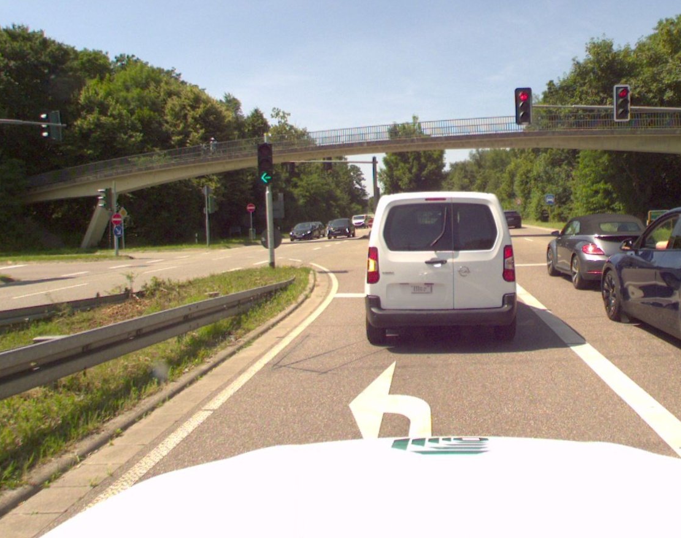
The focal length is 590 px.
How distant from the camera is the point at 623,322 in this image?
7688 mm

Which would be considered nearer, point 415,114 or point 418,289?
point 418,289

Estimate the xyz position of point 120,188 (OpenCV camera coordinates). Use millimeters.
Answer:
(-16404, -6269, 48595)

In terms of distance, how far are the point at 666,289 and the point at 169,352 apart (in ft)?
17.7

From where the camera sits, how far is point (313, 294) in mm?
11908

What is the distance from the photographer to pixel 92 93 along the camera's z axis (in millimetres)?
55905

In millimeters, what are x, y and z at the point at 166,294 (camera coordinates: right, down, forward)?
(-3096, 426, 11738)

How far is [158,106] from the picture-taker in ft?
202

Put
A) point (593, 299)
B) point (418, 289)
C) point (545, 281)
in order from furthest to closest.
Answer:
point (545, 281) > point (593, 299) > point (418, 289)

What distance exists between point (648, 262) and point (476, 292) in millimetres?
2073

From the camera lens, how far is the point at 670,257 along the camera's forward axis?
6012mm

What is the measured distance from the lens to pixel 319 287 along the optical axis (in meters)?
13.3

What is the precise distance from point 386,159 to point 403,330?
4241cm

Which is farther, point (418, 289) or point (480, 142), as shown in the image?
point (480, 142)

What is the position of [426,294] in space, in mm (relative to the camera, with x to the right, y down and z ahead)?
(1008, 272, 6714)

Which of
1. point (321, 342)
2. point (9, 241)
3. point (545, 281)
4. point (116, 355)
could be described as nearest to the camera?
point (116, 355)

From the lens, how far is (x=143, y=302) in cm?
1085

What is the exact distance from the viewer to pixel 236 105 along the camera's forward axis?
77148mm

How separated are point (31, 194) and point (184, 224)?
11.8 meters

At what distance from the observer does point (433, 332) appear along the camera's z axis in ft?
23.9

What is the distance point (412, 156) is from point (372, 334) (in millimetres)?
41491

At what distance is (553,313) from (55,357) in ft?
21.5

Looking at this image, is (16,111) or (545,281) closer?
(545,281)
